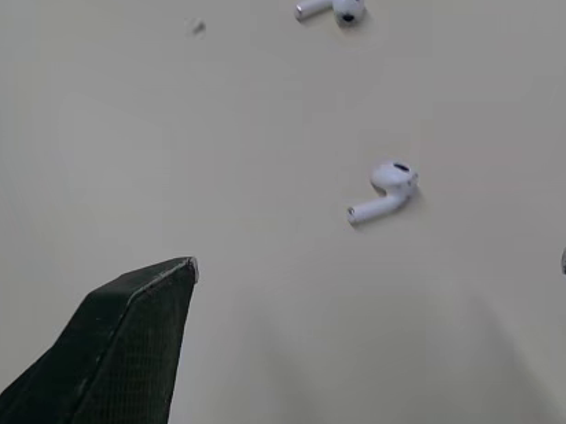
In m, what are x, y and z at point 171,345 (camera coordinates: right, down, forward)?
(-0.019, 0.022, 0.092)

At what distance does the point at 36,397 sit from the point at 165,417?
1.19 inches

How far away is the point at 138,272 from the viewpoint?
0.313ft

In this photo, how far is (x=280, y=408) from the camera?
5.88 inches

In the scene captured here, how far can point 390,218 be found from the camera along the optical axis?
0.612 feet

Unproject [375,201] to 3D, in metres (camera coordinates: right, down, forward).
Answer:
(0.032, -0.004, 0.186)

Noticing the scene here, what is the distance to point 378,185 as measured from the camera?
0.614 ft

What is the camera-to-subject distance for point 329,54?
21.8cm

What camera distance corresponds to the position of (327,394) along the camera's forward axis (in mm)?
153

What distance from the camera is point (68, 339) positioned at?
0.226ft

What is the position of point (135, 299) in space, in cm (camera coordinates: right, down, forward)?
(-2.0, 1.2, 7.7)

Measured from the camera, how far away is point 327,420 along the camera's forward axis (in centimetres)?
15.0

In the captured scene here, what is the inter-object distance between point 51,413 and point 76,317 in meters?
0.015

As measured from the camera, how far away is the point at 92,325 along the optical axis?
7.1 centimetres
